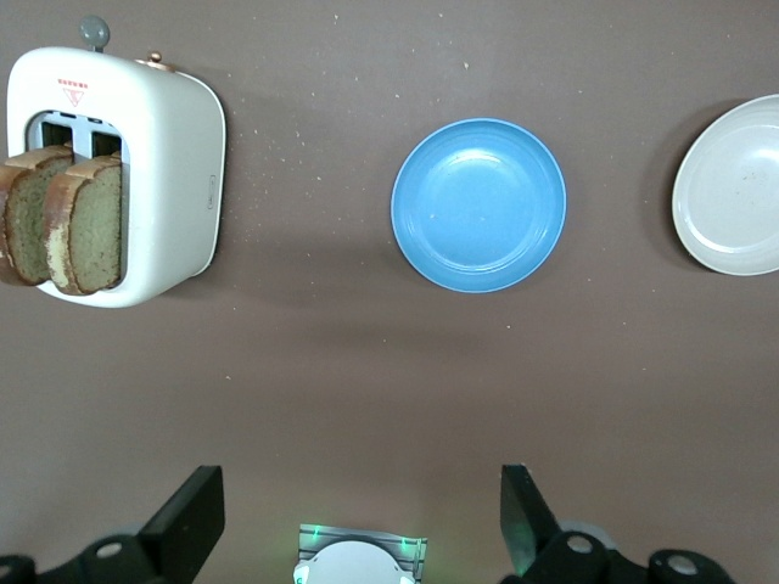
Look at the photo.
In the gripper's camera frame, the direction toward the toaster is up.
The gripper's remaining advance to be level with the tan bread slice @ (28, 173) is 20.5 cm.
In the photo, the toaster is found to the left of the gripper.
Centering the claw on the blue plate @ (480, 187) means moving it 11.0 cm to the right and 15.5 cm up.
